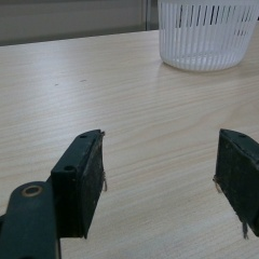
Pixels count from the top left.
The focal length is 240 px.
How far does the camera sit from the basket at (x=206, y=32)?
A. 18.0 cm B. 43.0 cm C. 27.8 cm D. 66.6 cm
C. 27.8 cm
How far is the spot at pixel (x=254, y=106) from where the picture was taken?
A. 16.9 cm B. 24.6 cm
B. 24.6 cm
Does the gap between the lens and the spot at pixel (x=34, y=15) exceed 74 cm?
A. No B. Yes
B. Yes
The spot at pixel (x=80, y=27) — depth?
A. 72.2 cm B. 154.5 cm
B. 154.5 cm
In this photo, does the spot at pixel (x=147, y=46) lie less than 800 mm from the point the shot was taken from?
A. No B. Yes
B. Yes
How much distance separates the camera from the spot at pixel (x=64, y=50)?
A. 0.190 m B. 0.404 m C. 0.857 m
B. 0.404 m
